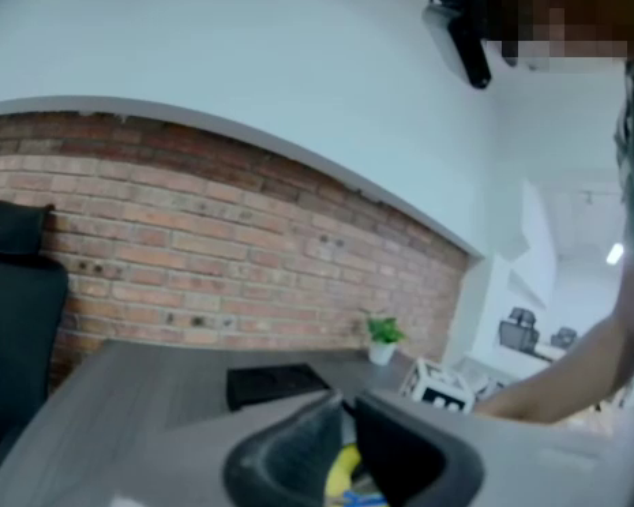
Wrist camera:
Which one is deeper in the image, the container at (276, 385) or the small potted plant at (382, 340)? small potted plant
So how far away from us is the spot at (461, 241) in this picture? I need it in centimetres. 99.8
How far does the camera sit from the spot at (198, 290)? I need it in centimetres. 59.1
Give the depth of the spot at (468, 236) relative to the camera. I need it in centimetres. 96.9
